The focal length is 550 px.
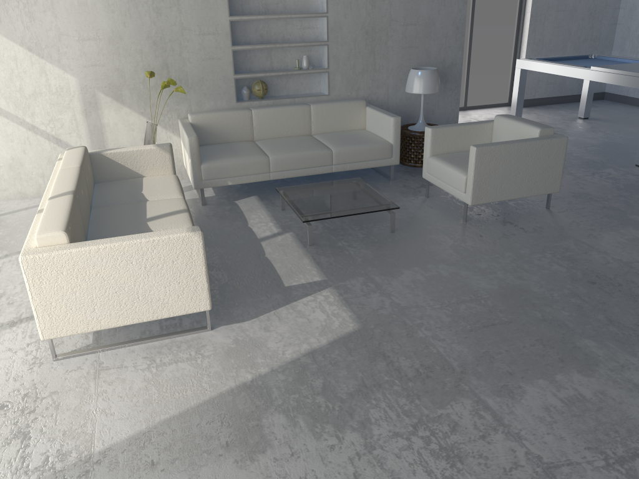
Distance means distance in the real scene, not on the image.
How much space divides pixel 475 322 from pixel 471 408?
690 millimetres

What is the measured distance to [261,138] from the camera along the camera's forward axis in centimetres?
521

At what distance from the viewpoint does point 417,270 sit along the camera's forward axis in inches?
137

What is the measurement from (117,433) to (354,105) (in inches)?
155

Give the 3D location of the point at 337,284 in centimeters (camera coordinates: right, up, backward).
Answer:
(11, -27, -334)

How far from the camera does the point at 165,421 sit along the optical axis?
2.30 meters

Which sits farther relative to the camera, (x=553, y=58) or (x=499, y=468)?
(x=553, y=58)

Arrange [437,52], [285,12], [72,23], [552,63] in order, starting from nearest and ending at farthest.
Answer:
1. [72,23]
2. [285,12]
3. [437,52]
4. [552,63]

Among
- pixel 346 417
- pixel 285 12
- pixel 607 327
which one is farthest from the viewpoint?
pixel 285 12

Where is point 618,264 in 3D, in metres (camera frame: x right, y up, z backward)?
(1.89, -0.16, -3.49)

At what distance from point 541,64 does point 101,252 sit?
18.6 ft

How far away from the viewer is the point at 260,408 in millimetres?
2356

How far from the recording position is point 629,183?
492 centimetres

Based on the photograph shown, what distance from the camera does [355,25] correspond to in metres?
5.33

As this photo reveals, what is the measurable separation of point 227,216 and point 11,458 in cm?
257

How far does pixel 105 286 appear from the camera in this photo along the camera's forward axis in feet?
8.50

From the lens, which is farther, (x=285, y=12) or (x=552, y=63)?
(x=552, y=63)

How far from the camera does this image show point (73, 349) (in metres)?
2.79

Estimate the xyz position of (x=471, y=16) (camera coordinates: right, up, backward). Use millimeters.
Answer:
(2084, 3060, -7590)

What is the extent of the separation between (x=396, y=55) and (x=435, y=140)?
4.88ft

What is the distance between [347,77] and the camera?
5.49 m

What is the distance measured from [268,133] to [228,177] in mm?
804

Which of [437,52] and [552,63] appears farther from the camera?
[552,63]
